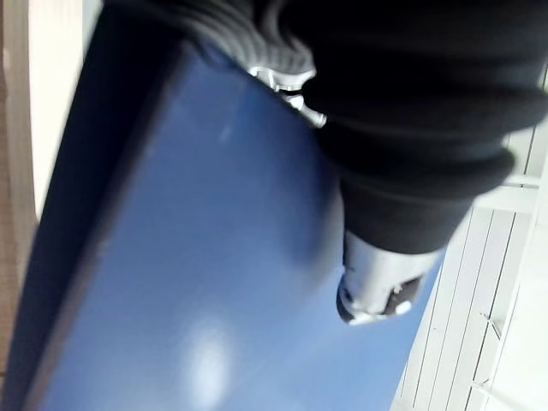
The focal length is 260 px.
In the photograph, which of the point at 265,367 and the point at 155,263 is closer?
the point at 155,263

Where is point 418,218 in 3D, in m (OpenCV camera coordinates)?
(0.033, 0.002, 0.062)

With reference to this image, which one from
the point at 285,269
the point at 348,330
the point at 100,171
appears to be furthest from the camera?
the point at 348,330

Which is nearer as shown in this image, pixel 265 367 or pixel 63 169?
pixel 63 169

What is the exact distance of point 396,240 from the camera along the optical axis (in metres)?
0.07

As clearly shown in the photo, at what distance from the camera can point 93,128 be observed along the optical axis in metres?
0.05

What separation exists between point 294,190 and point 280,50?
4.0cm

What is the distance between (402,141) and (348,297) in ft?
0.17

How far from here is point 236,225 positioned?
0.199ft

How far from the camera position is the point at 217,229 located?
0.191 feet

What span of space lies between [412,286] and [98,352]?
3.16 inches

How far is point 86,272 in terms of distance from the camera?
0.05 metres

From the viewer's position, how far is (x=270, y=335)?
76 mm

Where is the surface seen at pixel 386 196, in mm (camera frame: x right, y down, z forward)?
(25, -4, 60)

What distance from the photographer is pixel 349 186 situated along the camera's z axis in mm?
66

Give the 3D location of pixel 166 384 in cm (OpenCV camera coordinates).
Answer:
(-2.7, 4.2, 6.2)

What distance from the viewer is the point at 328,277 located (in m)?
0.08

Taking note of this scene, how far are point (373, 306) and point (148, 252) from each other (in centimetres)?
6.6

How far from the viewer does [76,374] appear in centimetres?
5.1

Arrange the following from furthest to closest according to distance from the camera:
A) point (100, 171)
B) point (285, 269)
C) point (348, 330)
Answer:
point (348, 330) > point (285, 269) > point (100, 171)

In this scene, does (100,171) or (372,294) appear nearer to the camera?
(100,171)

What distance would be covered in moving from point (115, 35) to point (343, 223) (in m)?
0.07
